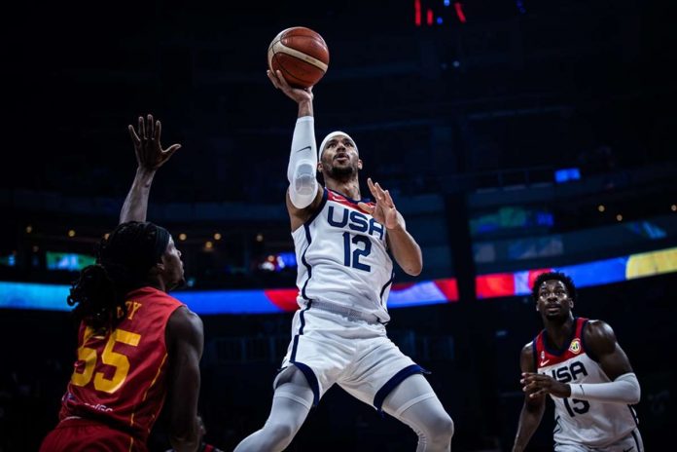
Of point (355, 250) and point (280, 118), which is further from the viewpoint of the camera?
point (280, 118)

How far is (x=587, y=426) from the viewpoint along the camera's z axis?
230 inches

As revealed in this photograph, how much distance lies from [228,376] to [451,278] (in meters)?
8.01

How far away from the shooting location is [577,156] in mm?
26297

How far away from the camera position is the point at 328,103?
30000 millimetres

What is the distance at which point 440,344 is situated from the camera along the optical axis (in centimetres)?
2283

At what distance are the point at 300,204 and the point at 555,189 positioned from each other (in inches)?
871

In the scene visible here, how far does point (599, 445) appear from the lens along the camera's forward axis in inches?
225

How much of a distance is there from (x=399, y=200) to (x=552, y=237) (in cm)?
535

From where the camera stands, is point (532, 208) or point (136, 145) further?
point (532, 208)

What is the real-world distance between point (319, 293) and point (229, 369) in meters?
18.1

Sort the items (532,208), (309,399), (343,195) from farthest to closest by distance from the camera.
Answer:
1. (532,208)
2. (343,195)
3. (309,399)

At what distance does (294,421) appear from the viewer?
154 inches

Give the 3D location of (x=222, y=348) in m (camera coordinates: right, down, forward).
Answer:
(-3.53, 3.71, 22.59)

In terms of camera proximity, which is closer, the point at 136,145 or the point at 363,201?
the point at 136,145

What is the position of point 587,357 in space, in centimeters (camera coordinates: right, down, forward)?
(198, 104, 591)

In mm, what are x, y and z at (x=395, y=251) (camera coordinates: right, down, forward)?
(358, 162, 4684)

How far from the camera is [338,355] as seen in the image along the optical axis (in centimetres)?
424

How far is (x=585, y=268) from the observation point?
24.1 m

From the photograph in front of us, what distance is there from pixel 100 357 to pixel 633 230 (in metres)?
24.3

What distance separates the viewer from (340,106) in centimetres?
3005

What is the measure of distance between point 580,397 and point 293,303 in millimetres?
18072

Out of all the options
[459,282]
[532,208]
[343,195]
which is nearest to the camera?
[343,195]
